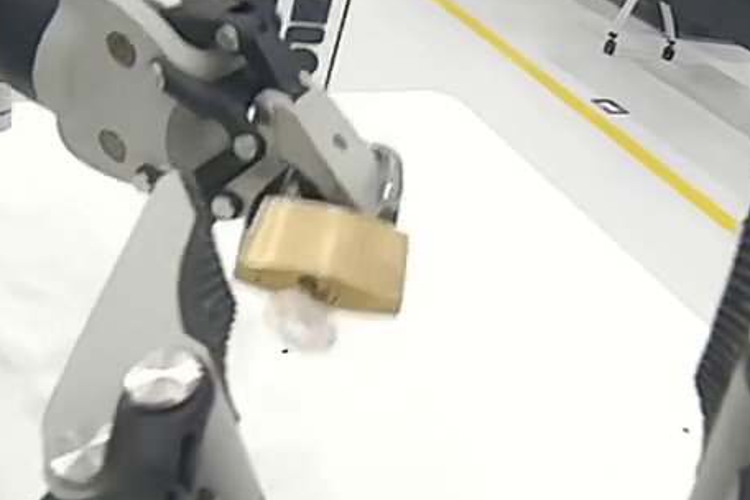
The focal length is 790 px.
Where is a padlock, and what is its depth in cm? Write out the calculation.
Position in the image: (323, 259)
Edges: (313, 300), (340, 205)
Apparent size = √((340 − 313)² + (300 − 205)²) = 99 px
True size ≈ 2.7 cm
Distance = focal length × true size ÷ apparent size = 790 × 2.7 ÷ 99 = 21.5 cm
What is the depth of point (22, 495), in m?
0.314
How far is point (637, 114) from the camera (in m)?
3.117
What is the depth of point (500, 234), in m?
0.587
